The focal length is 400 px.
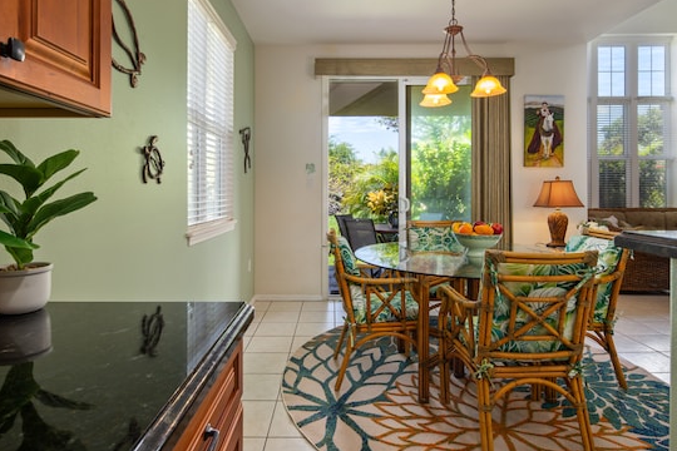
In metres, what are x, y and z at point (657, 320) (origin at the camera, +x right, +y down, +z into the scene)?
(2.92, 0.87, 3.52)

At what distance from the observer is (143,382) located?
66 cm

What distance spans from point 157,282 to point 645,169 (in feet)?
19.7

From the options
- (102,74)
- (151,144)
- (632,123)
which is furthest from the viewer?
(632,123)

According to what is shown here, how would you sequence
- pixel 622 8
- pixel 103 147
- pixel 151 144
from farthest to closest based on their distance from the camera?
pixel 622 8, pixel 151 144, pixel 103 147

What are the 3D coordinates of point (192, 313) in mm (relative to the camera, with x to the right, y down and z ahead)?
(-362, 220, 1010)

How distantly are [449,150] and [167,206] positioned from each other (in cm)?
313

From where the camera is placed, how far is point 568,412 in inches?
81.1

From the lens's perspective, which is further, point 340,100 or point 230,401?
point 340,100

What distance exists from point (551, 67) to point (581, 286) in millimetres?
3540

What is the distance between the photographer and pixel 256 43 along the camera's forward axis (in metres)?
4.23

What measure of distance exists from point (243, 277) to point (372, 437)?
235 centimetres

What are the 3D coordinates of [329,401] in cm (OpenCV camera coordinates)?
(-5, 97, 222)

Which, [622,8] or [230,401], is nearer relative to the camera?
[230,401]

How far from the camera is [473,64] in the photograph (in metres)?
4.09

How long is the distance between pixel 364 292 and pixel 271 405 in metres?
0.79

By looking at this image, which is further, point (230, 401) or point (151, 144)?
point (151, 144)

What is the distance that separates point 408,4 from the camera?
3322 mm

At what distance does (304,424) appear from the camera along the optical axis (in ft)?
6.56

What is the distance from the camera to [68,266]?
4.50 ft

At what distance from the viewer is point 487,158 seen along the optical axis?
13.8 ft

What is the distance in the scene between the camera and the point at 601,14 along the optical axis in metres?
3.50

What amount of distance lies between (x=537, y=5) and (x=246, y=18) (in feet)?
8.49
